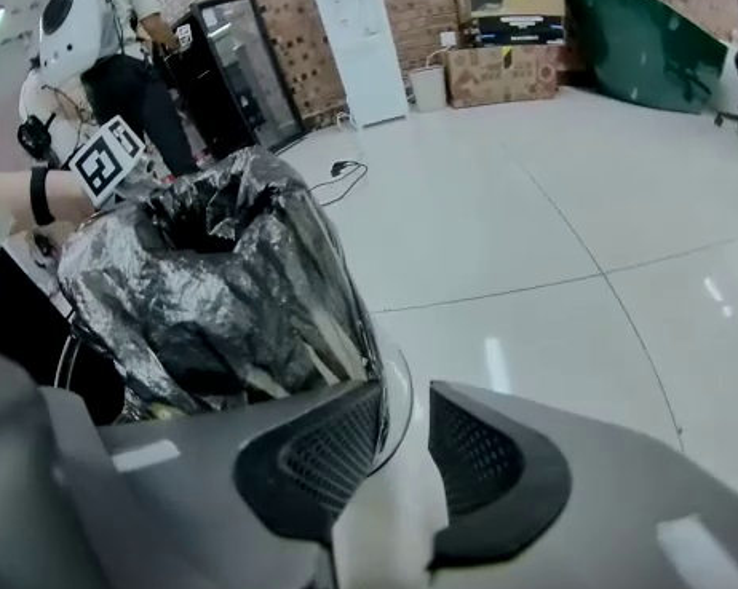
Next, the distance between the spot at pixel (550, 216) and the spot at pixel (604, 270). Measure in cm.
around 17.2 cm

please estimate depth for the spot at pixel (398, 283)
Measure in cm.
around 44.9 cm

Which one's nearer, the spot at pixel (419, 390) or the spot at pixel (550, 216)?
the spot at pixel (419, 390)

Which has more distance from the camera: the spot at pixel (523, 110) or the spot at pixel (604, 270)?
the spot at pixel (523, 110)

